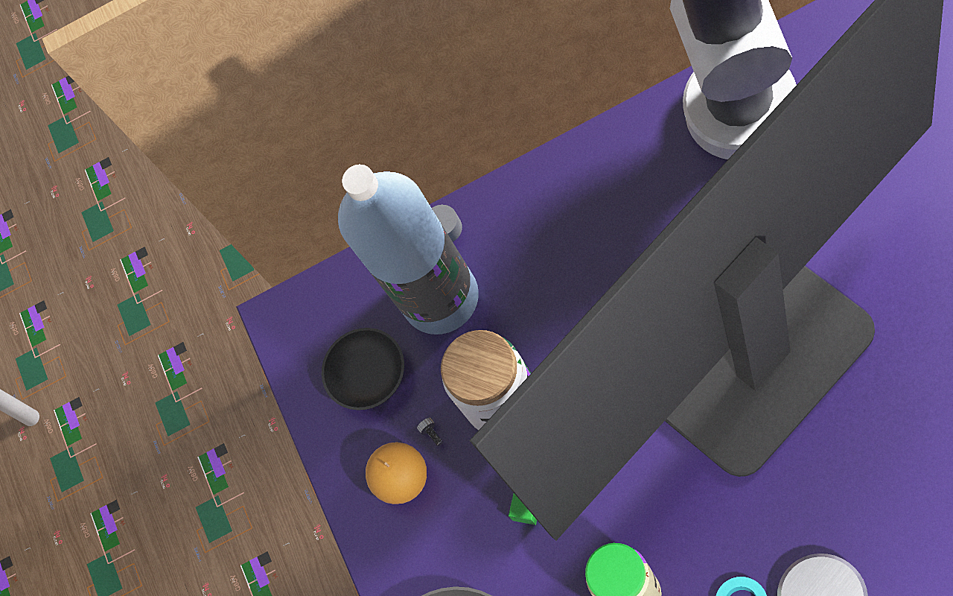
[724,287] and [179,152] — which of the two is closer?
[724,287]

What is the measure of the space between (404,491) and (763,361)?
1.272 feet

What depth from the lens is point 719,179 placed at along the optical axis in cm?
122.5

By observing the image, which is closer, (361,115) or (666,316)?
(666,316)

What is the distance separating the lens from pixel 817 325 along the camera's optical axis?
5.288ft

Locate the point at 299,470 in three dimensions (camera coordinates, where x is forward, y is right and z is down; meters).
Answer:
(2.391, -0.270, 0.263)

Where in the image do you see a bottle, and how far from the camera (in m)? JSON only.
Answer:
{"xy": [406, 249], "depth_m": 1.509}

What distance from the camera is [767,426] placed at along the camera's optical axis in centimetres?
158.7

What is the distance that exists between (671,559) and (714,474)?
9.7 centimetres

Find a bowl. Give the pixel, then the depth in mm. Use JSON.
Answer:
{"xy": [362, 369], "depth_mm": 1716}

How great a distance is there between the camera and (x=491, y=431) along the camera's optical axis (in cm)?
119.7

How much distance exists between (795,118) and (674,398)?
34.8cm

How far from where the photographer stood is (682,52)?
2100mm

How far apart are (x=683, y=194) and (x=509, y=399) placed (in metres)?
0.578

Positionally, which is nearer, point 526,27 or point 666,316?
point 666,316

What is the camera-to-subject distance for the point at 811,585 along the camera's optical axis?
1.498 metres

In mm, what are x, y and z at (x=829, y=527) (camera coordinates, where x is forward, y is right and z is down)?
(1548, 348, 227)

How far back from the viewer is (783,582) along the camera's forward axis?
150.5cm

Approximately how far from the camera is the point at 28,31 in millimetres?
2803
